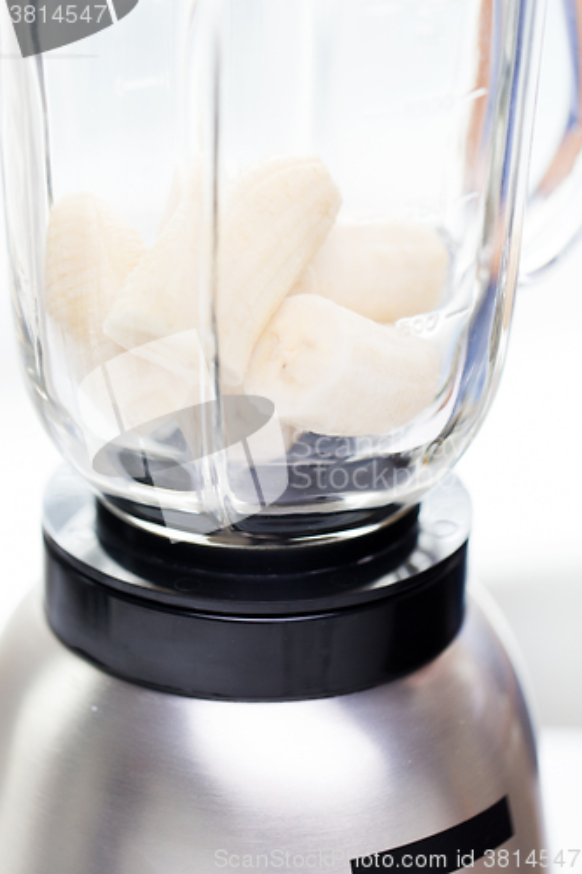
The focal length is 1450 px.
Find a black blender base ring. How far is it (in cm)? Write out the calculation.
Location: (252, 609)
Edge pixels: (46, 602), (462, 616)
Span in the image = √((462 - 46)² + (616 - 602)²) = 416 px
Real span ≈ 11.5 cm
Distance = focal length × real span / span in the image = 1450 × 11.5 / 416 = 40.1 cm
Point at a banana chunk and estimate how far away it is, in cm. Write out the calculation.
Location: (245, 259)
Edge pixels: (128, 348), (329, 175)
Span in the image = √((329 - 128)² + (348 - 175)²) = 265 px
Real span ≈ 6.8 cm
Distance = focal length × real span / span in the image = 1450 × 6.8 / 265 = 37.2 cm
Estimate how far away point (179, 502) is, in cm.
40.0
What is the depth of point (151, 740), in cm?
39.2
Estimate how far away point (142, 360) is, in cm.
38.2
